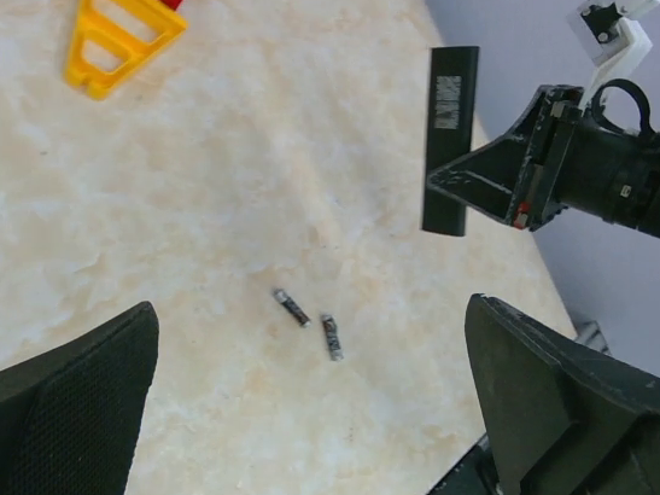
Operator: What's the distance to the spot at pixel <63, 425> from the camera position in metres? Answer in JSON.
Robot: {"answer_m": 0.089}
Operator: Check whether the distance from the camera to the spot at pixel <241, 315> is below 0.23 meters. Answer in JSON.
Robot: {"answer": false}
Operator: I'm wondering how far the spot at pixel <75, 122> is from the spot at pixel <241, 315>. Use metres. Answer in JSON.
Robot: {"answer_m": 0.203}
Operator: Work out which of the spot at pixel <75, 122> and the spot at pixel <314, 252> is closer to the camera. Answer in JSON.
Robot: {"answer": "spot at pixel <75, 122>"}
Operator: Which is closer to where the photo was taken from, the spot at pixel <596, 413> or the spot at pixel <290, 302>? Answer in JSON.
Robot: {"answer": "spot at pixel <596, 413>"}
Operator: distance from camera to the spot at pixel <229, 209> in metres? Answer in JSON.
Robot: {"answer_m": 0.469}
